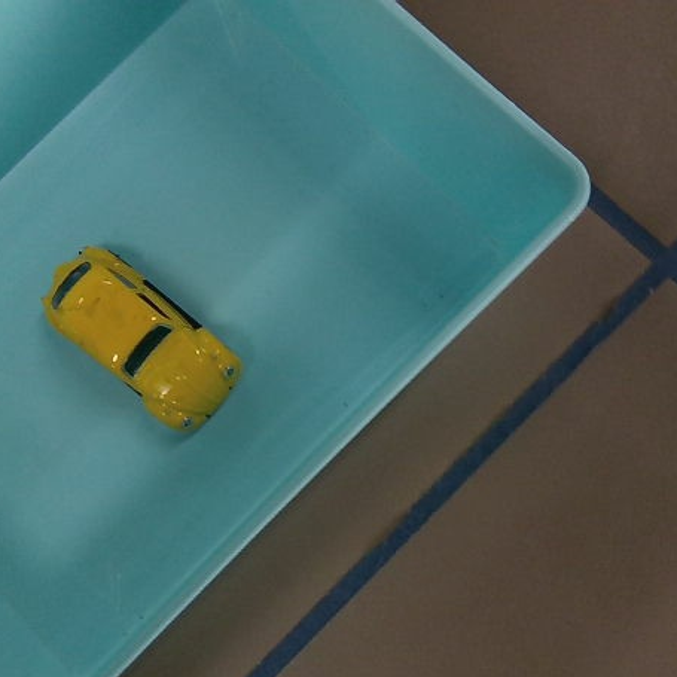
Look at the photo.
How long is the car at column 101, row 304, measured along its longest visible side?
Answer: about 10.4 centimetres
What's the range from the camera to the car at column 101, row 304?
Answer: about 31.7 centimetres
